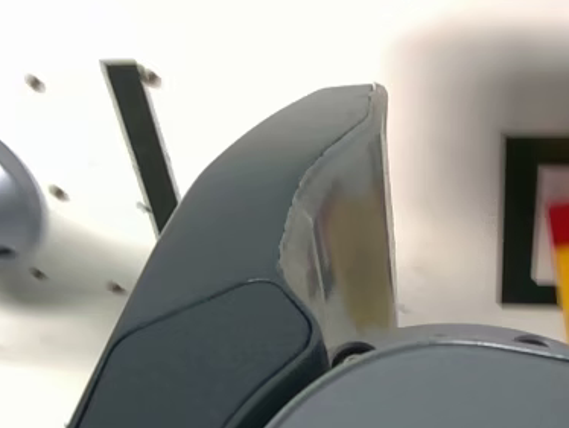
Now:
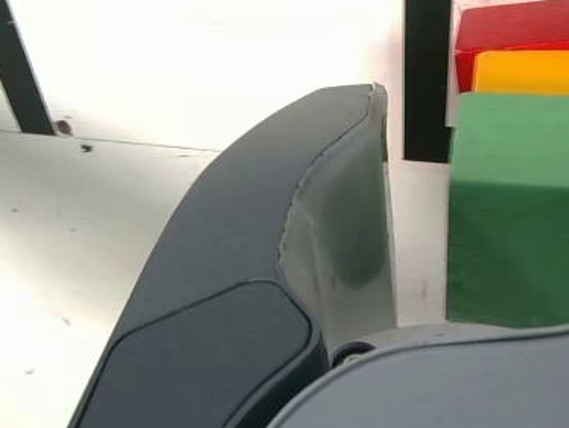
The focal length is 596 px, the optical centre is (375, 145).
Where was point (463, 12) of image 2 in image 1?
[546, 210]
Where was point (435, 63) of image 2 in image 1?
[523, 241]
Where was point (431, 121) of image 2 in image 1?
[519, 280]
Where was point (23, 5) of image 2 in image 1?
hidden
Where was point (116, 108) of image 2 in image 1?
hidden
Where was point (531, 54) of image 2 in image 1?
out of view
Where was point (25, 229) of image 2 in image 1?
hidden
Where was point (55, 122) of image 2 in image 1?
hidden
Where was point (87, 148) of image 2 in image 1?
hidden
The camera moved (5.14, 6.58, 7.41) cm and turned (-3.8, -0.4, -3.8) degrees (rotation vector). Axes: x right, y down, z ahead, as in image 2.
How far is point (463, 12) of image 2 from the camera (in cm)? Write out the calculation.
In image 1: (546, 210)
Lens distortion: small
With the camera's turn undone = (546, 210) rotated by (3.8, 0.4, 3.8) degrees = (546, 182)
Parallax in y = 182 - 12 = 170 px
Pixels from centre = 182 - 145 = 37 px
Depth = (focal length * move down - pixels from centre * move ahead) / parallax = (596 * 6.58 - 37 * 7.41) / 170 = (3921.68 - 274.17) / 170 = 3647.51 / 170 = 21.5 cm
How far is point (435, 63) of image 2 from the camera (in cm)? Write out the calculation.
In image 1: (523, 241)
Lens distortion: small
With the camera's turn undone = (523, 241) rotated by (3.8, 0.4, 3.8) degrees = (521, 211)
Parallax in y = 211 - 63 = 148 px
Pixels from centre = 211 - 145 = 66 px
Depth = (focal length * move down - pixels from centre * move ahead) / parallax = (596 * 6.58 - 66 * 7.41) / 148 = (3921.68 - 489.06) / 148 = 3432.62 / 148 = 23.2 cm
